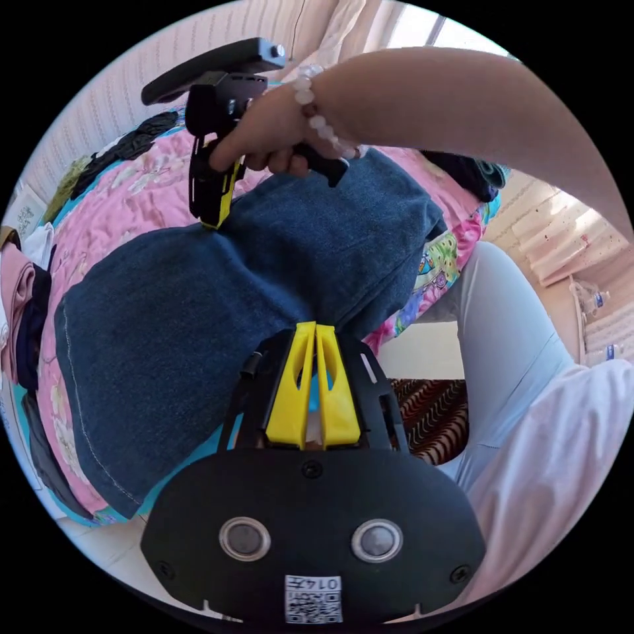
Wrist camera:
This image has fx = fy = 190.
How far is pixel column 367, row 273 from me, looking through this camera?
(A) 0.196 m
(B) 0.370 m
Answer:
A
distance camera pixel column 255, row 395
(A) 0.160 m
(B) 0.034 m
(C) 0.015 m
(D) 0.073 m
Answer:
D
Based on this photo, what's the distance between pixel column 297, row 218 and pixel column 202, row 259?
(A) 0.122 m
(B) 0.246 m
(C) 0.999 m
(D) 0.496 m
Answer:
A
Estimate the camera's range to pixel column 429, row 299.
(A) 1.359 m
(B) 0.328 m
(C) 0.161 m
(D) 0.668 m
Answer:
B
